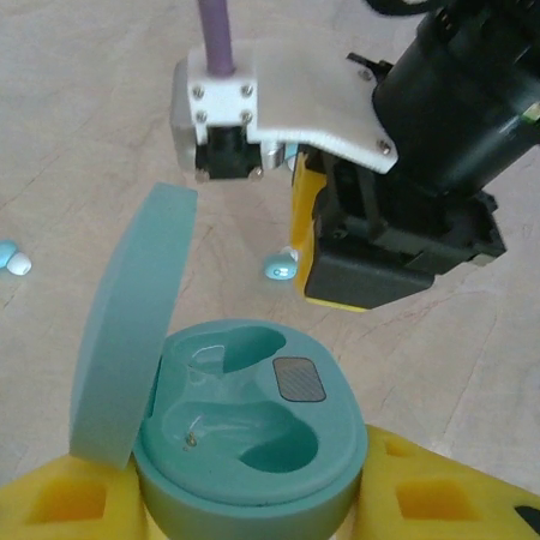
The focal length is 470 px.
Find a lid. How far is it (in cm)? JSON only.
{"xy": [130, 315], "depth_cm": 5.9}
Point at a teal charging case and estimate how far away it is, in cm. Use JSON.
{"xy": [234, 413], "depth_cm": 8.2}
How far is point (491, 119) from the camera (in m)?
0.146
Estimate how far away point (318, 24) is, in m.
0.448
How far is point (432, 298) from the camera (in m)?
0.315
